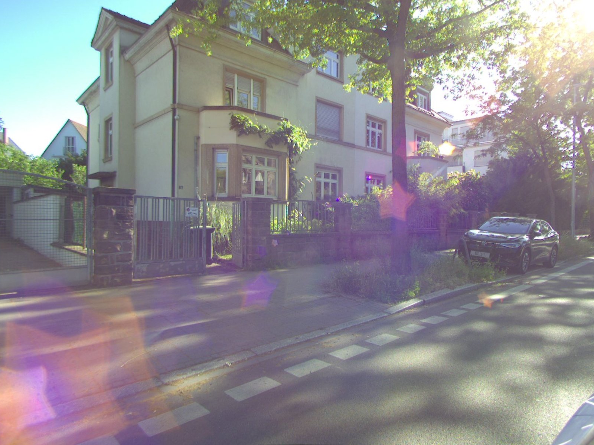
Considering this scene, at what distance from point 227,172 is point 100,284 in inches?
282

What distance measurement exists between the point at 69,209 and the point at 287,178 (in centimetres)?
804

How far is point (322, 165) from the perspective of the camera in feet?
59.8

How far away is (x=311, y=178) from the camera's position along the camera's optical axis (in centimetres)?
1764

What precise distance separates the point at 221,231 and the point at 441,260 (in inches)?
266

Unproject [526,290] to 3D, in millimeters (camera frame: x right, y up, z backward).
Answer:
(5028, -1430, -8048)

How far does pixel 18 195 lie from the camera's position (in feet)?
59.3

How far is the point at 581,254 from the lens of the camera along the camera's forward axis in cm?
1409

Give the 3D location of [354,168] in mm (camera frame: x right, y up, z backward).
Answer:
(3099, 2789, -19816)

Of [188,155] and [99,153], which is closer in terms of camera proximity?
[188,155]

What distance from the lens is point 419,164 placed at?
75.1ft

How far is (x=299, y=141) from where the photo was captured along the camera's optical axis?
1514 centimetres

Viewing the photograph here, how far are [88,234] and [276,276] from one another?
3796 mm

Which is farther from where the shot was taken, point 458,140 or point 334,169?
point 458,140

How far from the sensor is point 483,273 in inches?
350

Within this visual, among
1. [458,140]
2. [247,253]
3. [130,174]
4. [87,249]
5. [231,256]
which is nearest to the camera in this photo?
[87,249]

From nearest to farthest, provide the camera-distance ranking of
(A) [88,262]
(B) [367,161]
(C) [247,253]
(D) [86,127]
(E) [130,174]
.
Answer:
(A) [88,262], (C) [247,253], (E) [130,174], (B) [367,161], (D) [86,127]

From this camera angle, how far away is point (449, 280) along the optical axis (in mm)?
7998

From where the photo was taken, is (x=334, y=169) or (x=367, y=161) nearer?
(x=334, y=169)

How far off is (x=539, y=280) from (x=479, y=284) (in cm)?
220

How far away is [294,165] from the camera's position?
55.4 feet

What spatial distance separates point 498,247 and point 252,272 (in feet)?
23.4

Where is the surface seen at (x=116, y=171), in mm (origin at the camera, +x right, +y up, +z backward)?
(-7774, 2130, -15952)
